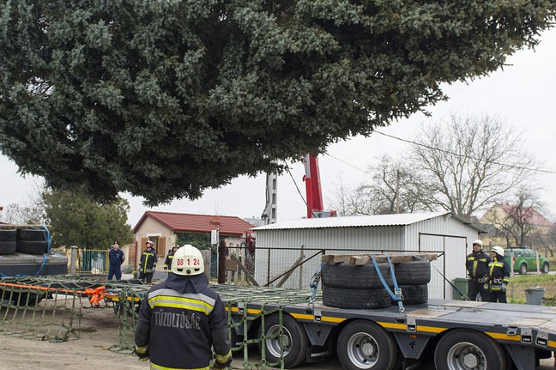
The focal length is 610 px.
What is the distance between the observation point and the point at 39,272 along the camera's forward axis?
15.3 meters

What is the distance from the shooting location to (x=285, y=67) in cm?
1068

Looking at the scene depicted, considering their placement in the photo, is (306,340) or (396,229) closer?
(306,340)

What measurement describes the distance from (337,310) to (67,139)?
6.09 meters

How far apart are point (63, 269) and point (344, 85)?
9.82m

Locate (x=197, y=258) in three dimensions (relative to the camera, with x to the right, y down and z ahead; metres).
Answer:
(-0.65, 0.60, 4.96)

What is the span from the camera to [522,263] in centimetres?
3921

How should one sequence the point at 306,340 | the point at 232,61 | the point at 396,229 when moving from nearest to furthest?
the point at 306,340
the point at 232,61
the point at 396,229

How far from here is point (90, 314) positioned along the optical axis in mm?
14896

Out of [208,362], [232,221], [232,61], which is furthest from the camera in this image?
[232,221]

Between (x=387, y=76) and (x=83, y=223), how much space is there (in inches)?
1094

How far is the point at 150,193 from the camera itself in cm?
1221

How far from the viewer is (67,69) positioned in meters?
10.7

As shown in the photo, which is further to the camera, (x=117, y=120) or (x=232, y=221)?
(x=232, y=221)

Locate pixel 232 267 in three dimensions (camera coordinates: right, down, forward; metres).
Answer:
(-1.47, 2.61, 19.41)

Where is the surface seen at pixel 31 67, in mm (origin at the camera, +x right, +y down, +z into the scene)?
(-4633, -2208, 11272)

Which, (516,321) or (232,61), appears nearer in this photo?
(516,321)

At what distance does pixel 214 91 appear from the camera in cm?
1046

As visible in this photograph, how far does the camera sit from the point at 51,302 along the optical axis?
1808cm

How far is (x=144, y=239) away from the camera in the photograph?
45.2 metres

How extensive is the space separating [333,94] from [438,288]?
12.0 meters

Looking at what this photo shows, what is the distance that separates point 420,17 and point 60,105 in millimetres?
6275

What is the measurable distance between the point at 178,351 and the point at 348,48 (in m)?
6.96
